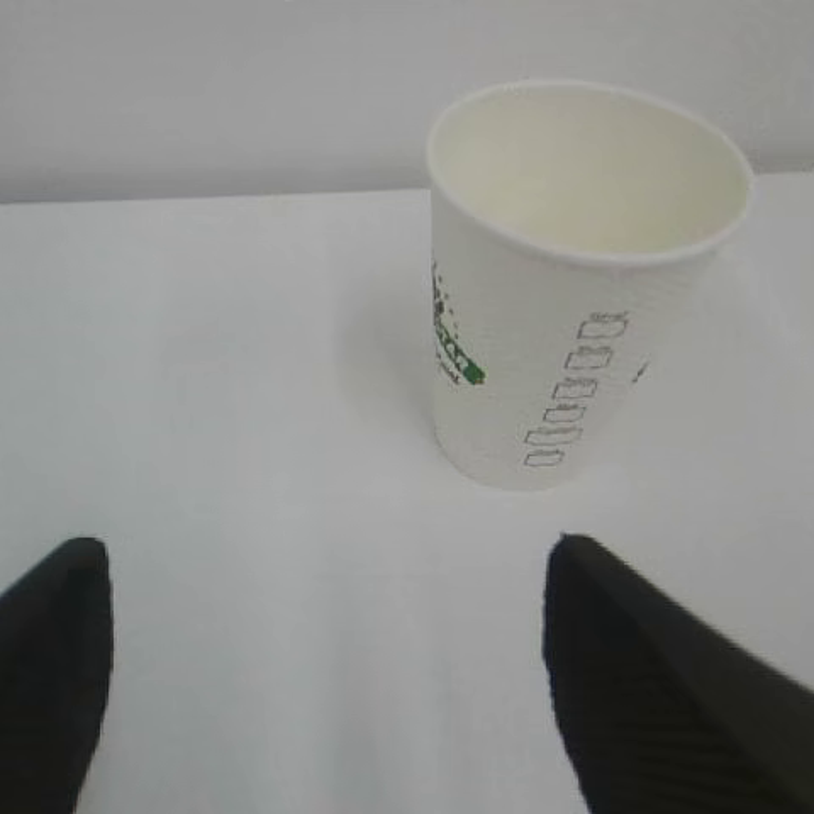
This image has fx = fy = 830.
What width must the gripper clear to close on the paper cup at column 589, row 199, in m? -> 0.075 m
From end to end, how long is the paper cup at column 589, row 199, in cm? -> 11.6 cm
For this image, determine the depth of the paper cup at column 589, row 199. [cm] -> 27.3 cm
